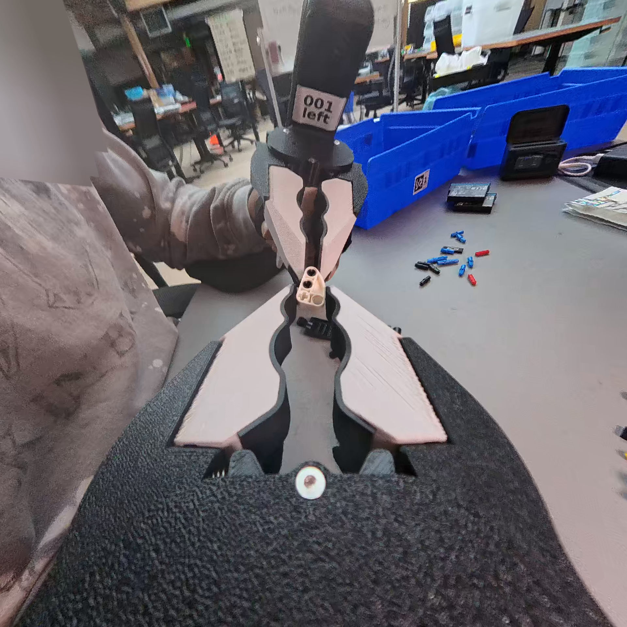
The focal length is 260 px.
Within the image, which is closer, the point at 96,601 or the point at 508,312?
the point at 96,601

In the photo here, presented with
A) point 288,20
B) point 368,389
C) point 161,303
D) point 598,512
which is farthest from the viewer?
point 288,20

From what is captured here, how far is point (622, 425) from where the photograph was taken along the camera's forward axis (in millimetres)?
167

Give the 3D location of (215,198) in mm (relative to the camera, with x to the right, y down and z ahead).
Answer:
(-124, -145, 332)

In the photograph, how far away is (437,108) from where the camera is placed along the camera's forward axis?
60.0 cm

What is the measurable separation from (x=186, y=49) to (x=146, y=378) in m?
6.890

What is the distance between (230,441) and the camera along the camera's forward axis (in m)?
0.063

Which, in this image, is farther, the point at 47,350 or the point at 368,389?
the point at 47,350

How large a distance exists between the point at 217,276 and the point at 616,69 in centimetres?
79.1

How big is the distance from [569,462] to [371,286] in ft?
0.709

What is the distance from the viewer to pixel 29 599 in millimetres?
157

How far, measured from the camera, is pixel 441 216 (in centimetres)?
40.7

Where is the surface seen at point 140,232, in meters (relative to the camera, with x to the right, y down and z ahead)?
(-0.242, -0.114, 0.368)

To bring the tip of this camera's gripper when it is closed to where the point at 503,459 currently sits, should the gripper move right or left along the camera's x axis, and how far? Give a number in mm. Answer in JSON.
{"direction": "right", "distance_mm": 43}

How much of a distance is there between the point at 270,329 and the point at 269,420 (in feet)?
0.127

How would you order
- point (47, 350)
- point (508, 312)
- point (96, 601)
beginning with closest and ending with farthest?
point (96, 601) → point (47, 350) → point (508, 312)

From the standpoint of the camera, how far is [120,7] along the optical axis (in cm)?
445.7

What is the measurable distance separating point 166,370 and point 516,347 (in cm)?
32.6

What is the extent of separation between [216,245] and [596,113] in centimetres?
68.2

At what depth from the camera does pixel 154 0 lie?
4.421 meters

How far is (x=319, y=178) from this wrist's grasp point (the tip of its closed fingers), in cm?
11.4

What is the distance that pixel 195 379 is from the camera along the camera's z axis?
79 mm

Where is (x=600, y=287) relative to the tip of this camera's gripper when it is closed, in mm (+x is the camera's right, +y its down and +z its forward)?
(273, -10, 98)

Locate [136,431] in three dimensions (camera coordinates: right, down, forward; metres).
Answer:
(-0.044, 0.029, 0.065)

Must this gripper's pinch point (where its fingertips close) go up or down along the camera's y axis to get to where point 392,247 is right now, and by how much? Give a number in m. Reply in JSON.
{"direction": "up", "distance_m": 0.078}

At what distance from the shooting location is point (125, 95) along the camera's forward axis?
4.428m
